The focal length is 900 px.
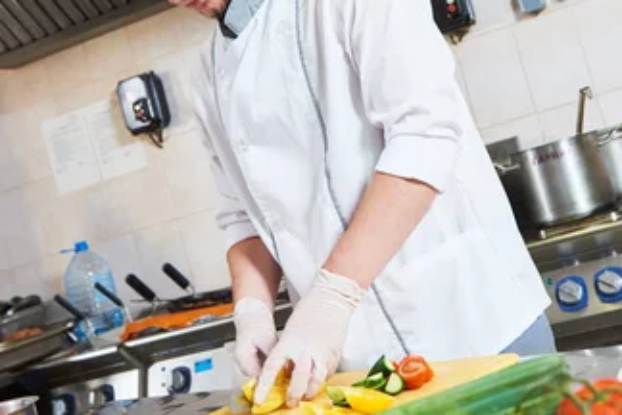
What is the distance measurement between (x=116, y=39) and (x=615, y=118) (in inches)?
71.0

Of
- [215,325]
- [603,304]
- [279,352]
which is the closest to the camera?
[279,352]

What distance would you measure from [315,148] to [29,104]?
237 cm

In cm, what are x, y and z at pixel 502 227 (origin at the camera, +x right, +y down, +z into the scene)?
(32, 4, 151)

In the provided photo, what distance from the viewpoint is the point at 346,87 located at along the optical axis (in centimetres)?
144

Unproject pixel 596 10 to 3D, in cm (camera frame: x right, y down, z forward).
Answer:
(83, -57, 253)

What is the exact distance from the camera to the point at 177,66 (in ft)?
10.5

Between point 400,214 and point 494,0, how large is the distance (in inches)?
60.8

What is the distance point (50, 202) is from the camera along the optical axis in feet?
11.8

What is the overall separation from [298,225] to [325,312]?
29 centimetres

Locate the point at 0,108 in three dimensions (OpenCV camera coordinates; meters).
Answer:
(-1.22, -0.40, 3.67)

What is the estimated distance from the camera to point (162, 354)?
257 centimetres

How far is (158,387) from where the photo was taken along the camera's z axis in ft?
8.29

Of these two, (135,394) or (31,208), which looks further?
(31,208)

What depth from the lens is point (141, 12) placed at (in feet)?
10.4

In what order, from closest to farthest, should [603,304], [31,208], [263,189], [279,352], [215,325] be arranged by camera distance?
[279,352] < [263,189] < [603,304] < [215,325] < [31,208]

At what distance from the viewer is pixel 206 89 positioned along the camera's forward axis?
1667mm

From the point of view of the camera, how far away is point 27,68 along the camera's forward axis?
3564 mm

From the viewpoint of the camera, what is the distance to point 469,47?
8.90 feet

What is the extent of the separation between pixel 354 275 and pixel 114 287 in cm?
226

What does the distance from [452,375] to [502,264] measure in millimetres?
448

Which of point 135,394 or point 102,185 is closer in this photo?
point 135,394

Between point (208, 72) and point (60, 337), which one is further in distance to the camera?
point (60, 337)
